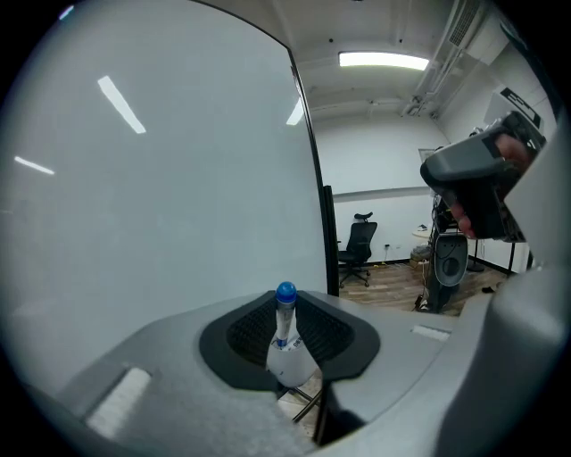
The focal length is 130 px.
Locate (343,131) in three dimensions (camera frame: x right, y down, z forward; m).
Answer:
(1.145, -1.859, 2.213)

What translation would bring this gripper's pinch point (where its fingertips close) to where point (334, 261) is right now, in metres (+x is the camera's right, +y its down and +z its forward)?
(0.109, 0.032, 0.201)

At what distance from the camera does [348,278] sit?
212.2 cm

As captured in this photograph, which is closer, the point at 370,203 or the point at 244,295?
the point at 244,295

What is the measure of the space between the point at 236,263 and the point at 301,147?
254 millimetres

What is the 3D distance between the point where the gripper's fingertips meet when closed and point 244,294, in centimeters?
8.5

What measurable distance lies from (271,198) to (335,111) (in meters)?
2.969

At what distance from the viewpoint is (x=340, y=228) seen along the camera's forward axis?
2496 mm

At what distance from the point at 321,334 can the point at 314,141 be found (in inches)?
14.45

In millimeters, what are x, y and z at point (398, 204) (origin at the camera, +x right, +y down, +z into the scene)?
(2133, -402, 2104)

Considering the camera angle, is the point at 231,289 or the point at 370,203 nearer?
the point at 231,289

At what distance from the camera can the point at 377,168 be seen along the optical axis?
2135 millimetres

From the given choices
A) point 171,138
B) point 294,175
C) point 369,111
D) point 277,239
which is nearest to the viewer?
point 171,138

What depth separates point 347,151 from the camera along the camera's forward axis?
2.257 metres

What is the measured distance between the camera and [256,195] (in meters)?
0.179

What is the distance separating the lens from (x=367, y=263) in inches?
94.83

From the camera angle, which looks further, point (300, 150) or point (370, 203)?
point (370, 203)

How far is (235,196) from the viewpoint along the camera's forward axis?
6.22 inches

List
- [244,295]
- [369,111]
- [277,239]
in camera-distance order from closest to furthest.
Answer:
[244,295]
[277,239]
[369,111]

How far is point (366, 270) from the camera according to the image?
2245 millimetres

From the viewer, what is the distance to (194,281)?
0.387ft

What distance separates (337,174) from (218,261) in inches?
105.56

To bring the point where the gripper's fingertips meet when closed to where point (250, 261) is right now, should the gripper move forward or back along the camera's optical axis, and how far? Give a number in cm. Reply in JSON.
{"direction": "forward", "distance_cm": 5.8}

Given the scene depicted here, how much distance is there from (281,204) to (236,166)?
8.8 centimetres

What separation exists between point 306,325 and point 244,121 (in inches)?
9.93

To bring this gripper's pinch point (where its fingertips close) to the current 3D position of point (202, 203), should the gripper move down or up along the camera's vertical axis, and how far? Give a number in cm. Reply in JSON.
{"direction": "up", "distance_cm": 7.8}

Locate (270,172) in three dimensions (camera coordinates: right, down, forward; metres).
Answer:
(-0.023, -0.083, 0.200)
